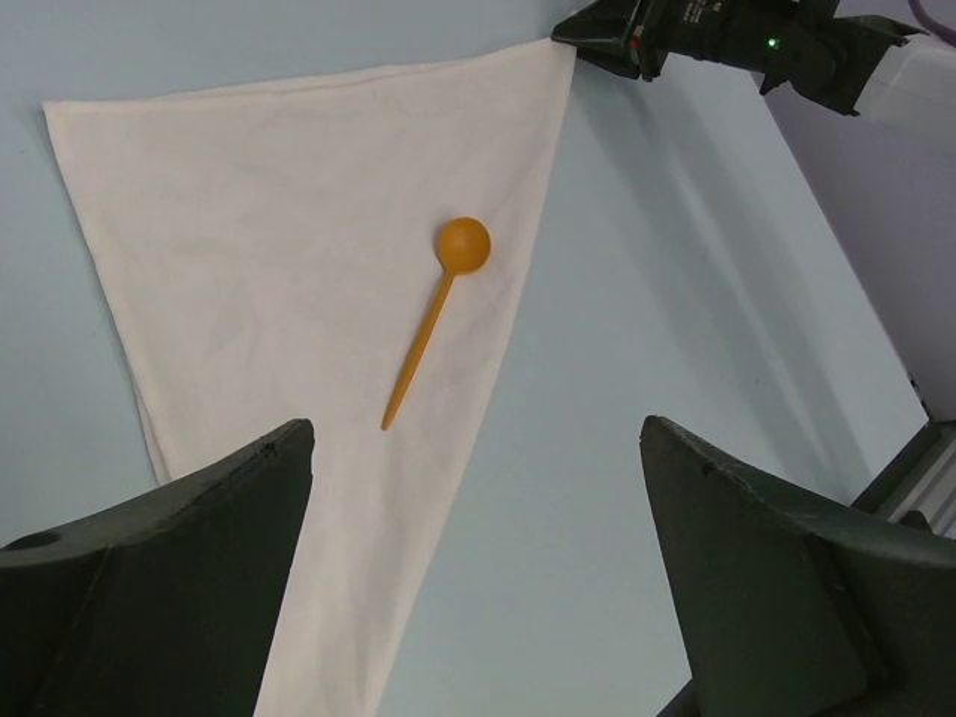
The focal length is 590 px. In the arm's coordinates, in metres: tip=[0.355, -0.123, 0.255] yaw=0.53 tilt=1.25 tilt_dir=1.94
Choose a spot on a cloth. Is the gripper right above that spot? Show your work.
Cloth: pixel (260, 220)
Going straight down, the gripper lands at: (304, 510)
Gap right in the image ≈ -0.047 m
Gap up in the image ≈ 0.189 m
Image right, in the arm's axes = (cos(yaw), sin(yaw)) = (cos(0.53), sin(0.53)) = (0.863, 0.506)
Image up, in the arm's axes = (-sin(yaw), cos(yaw)) = (-0.506, 0.863)
Move = gap right × image right + gap up × image up = -0.047 × (0.863, 0.506) + 0.189 × (-0.506, 0.863) = (-0.136, 0.139) m
Target = tip + move = (0.355, -0.123) + (-0.136, 0.139) = (0.219, 0.016) m
Length of the move = √((-0.136)² + 0.139²) = 0.194 m
Lined up (within 0.02 m)? 0.194 ≥ 0.02, so no
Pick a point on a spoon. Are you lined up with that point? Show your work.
Spoon: pixel (463, 250)
Going straight down, the gripper lands at: (304, 510)
Gap right in the image ≈ 0.098 m
Gap up in the image ≈ 0.195 m
Image right, in the arm's axes = (cos(yaw), sin(yaw)) = (cos(0.53), sin(0.53)) = (0.863, 0.506)
Image up, in the arm's axes = (-sin(yaw), cos(yaw)) = (-0.506, 0.863)
Move = gap right × image right + gap up × image up = 0.098 × (0.863, 0.506) + 0.195 × (-0.506, 0.863) = (-0.014, 0.218) m
Target = tip + move = (0.355, -0.123) + (-0.014, 0.218) = (0.341, 0.095) m
Length of the move = √((-0.014)² + 0.218²) = 0.218 m
Lined up (within 0.02 m)? 0.218 ≥ 0.02, so no
